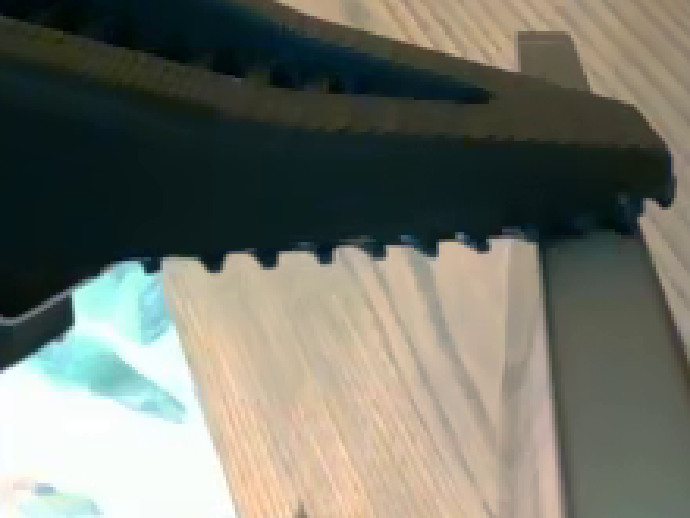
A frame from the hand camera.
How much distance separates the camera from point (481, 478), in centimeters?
Around 33 cm.

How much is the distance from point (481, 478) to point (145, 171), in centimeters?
Estimated: 28 cm.

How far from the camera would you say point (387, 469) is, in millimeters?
Estimated at 385 mm.

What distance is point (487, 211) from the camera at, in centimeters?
Its depth is about 8 cm.

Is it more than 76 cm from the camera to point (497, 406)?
No

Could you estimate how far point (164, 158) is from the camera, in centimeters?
I'd estimate 6 cm.

